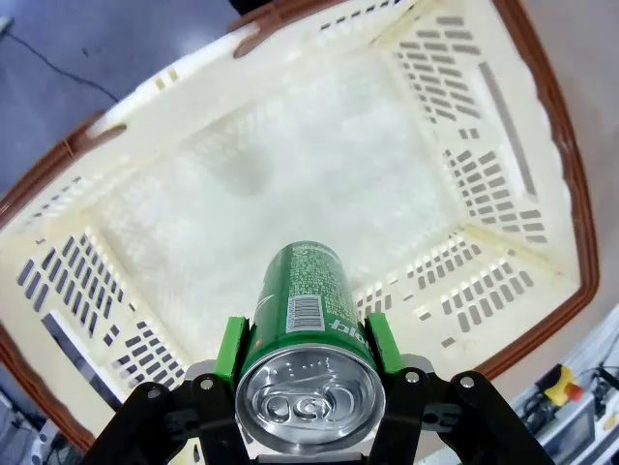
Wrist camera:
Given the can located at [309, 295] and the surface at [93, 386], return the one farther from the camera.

the surface at [93, 386]

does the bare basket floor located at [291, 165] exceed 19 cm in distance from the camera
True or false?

true

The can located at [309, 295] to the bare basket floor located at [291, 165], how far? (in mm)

234 mm

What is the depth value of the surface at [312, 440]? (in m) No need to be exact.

0.11 m

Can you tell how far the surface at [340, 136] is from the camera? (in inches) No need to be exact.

14 in

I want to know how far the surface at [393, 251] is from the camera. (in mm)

382 mm

